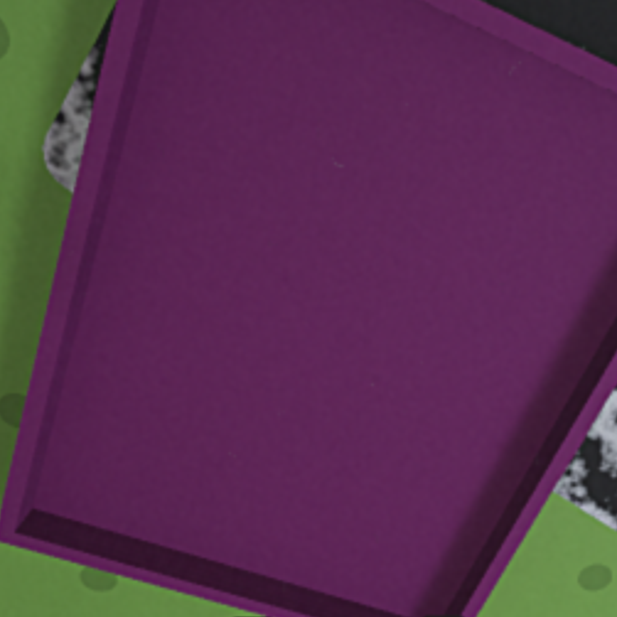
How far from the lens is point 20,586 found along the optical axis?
247mm

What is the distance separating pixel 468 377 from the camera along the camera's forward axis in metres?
0.20

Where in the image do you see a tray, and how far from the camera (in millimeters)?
[340, 274], 188 millimeters

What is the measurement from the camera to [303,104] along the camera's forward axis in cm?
17.4

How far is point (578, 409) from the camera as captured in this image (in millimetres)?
185

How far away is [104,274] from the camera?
19.7 cm

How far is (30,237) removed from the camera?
0.20 metres

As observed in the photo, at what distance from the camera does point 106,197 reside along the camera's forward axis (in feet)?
0.61
